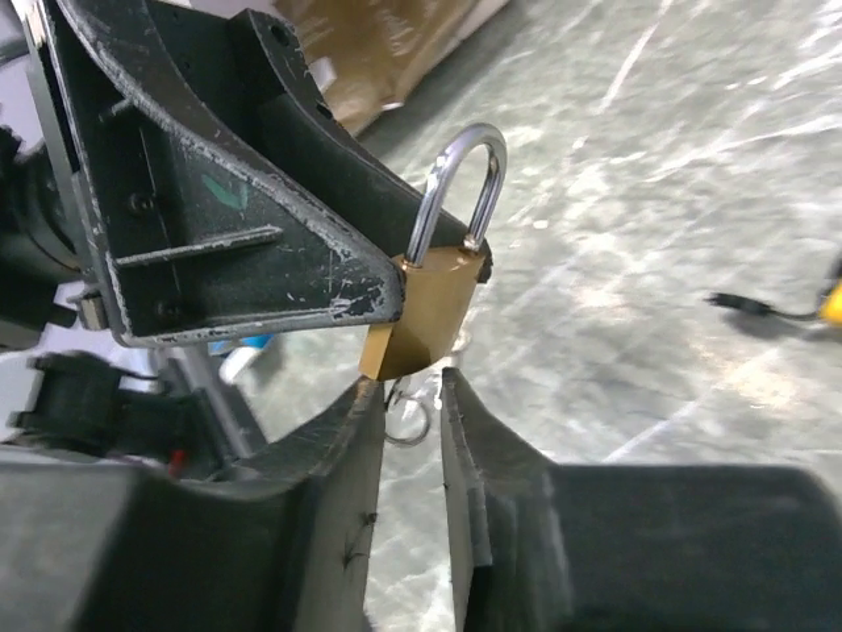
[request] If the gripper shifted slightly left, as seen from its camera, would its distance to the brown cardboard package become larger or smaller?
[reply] smaller
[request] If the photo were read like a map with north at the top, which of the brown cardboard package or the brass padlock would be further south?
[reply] the brass padlock
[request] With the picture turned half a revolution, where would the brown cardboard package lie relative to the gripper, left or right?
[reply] right
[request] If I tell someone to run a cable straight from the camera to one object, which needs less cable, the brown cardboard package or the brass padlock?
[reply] the brass padlock
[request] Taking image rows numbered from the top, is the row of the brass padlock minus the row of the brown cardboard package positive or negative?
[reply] positive
